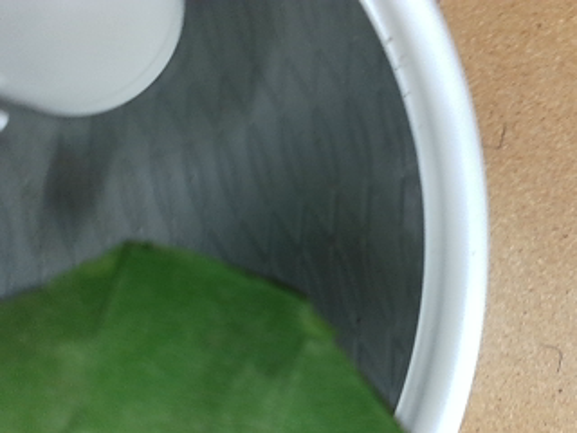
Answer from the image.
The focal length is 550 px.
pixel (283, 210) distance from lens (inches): 7
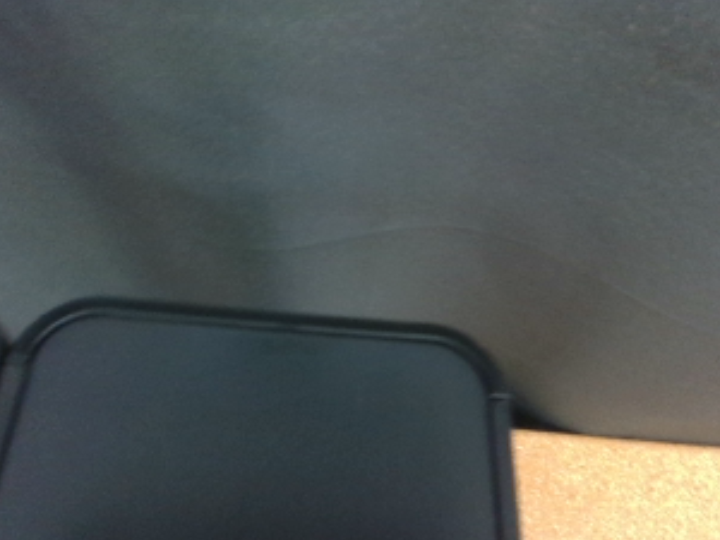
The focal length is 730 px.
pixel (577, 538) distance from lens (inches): 18
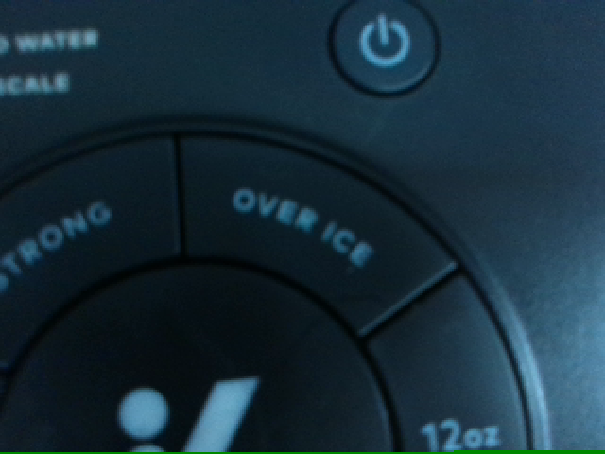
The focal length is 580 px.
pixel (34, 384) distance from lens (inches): 2
